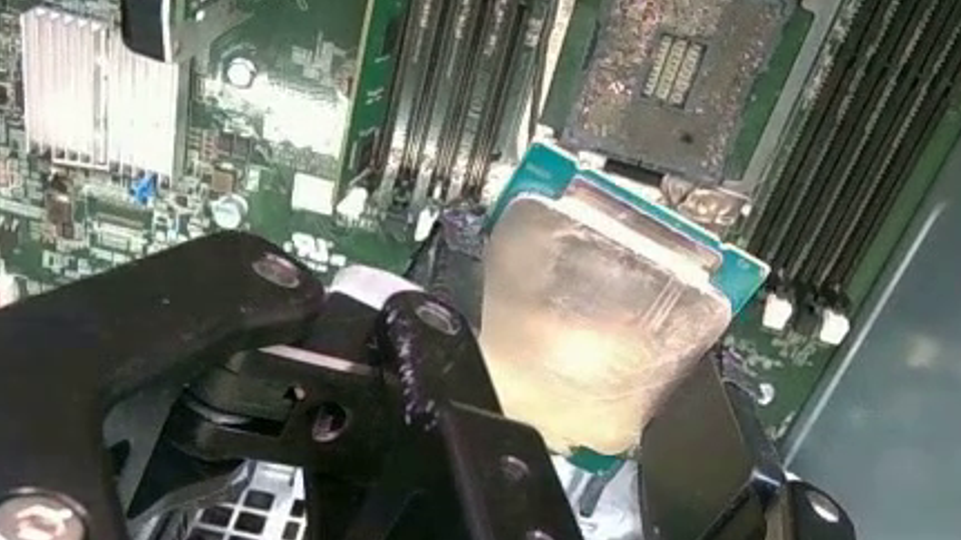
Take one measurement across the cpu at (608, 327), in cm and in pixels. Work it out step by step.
Physical size ≈ 4.0 cm
Edges: (482, 254), (682, 371)
Size in pixels = √((682 − 482)² + (371 − 254)²) = 232 px
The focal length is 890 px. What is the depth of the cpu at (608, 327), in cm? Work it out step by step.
Depth = focal length × physical size / size in pixels = 890 × 4.0 / 232 = 15.3 cm
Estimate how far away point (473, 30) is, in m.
0.248
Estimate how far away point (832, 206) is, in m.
0.279
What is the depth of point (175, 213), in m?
0.285
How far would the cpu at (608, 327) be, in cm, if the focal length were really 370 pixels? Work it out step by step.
Depth = focal length × physical size / size in pixels = 370 × 4.0 / 232 = 6.4 cm
